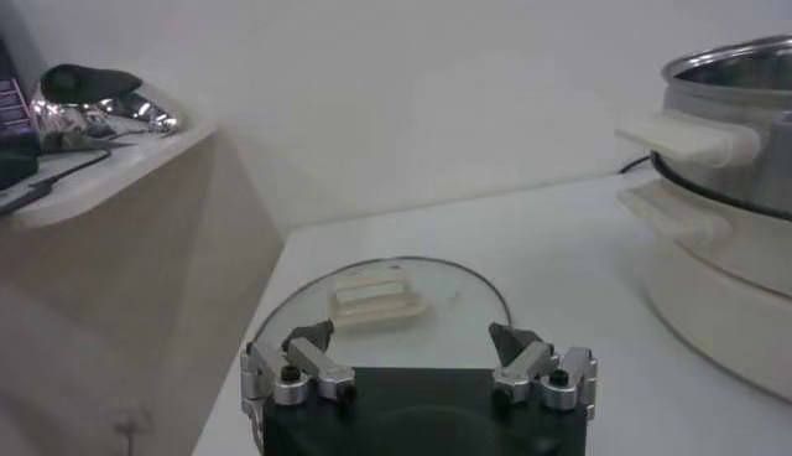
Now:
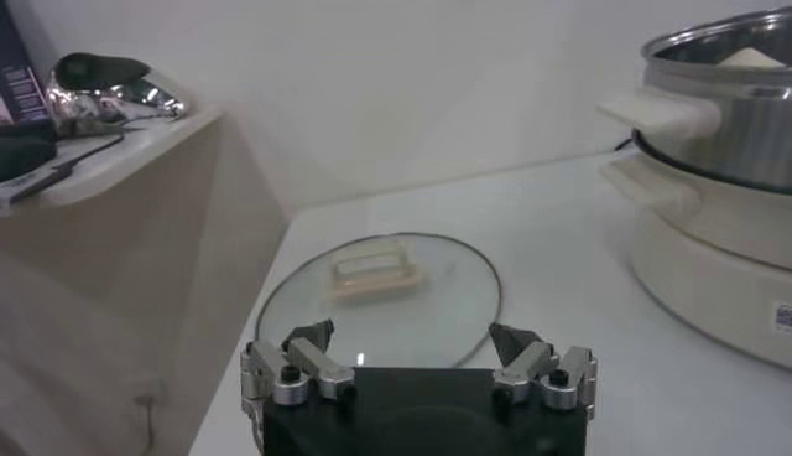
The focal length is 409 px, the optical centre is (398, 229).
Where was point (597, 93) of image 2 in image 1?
[602, 115]
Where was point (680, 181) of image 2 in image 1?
[709, 211]
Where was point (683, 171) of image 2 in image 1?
[714, 201]
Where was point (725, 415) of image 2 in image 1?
out of view
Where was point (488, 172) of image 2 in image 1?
[490, 194]
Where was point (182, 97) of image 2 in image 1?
[175, 112]
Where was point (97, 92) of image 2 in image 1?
[85, 105]
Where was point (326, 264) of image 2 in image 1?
[324, 290]
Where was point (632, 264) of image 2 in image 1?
[649, 295]
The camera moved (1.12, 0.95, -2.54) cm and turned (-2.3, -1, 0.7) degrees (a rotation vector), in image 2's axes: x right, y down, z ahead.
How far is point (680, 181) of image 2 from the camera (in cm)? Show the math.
In image 1: (709, 211)
Lens distortion: small
Without the rotation = (709, 211) rotated by (2.3, 1, -0.7) degrees = (721, 190)
Parallax in x = 721 − 680 = 41 px
Pixels from centre = 721 − 398 = 323 px
Depth = (focal length × move right − pixels from centre × move ahead) / parallax = (409 × 1.12 − 323 × (-2.54)) / 41 = (458.08 − (-820.42)) / 41 = 1278.5 / 41 = 31.2 cm
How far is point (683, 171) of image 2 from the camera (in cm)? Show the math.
In image 1: (714, 201)
Lens distortion: small
Without the rotation = (714, 201) rotated by (2.3, 1, -0.7) degrees = (726, 180)
Parallax in x = 726 − 683 = 43 px
Pixels from centre = 726 − 398 = 328 px
Depth = (focal length × move right − pixels from centre × move ahead) / parallax = (409 × 1.12 − 328 × (-2.54)) / 43 = (458.08 − (-833.12)) / 43 = 1291.2 / 43 = 30.0 cm
